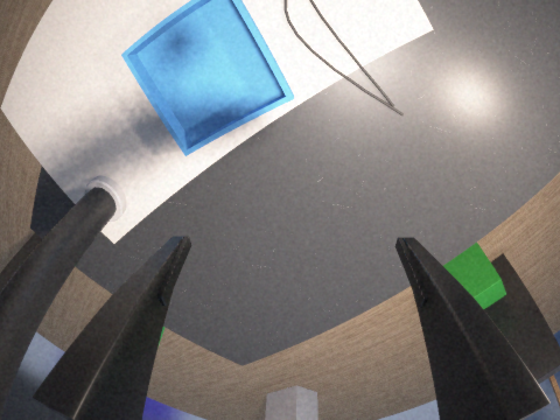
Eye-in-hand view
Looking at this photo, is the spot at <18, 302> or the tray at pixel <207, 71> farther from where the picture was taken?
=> The tray at pixel <207, 71> is deeper.
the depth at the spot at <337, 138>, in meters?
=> Looks like 0.376 m.
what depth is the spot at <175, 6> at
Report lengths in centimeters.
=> Roughly 27.8 cm from the viewpoint.
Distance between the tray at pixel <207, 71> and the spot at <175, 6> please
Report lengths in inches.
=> Roughly 4.2 in in a straight line.
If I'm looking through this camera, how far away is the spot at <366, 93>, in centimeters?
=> The spot at <366, 93> sits about 33.7 cm away.
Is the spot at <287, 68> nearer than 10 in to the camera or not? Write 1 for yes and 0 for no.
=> 0
